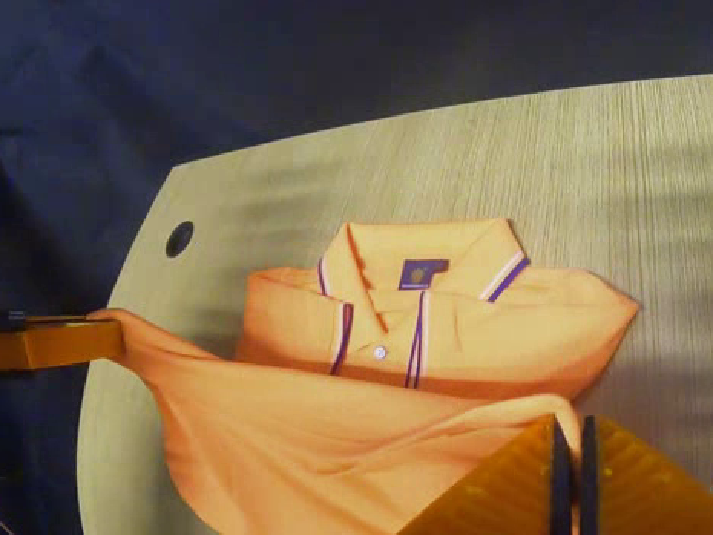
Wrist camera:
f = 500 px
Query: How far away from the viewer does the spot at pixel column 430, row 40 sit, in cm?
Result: Roughly 36.7 centimeters
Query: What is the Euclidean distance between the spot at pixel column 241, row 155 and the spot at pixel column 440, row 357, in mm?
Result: Roughly 441 millimeters
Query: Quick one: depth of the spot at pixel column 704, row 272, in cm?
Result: Roughly 23.7 centimeters
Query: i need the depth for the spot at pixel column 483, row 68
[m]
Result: Roughly 0.385 meters
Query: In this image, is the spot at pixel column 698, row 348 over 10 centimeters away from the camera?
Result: Yes
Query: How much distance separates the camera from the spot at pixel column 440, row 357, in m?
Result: Roughly 0.299 meters
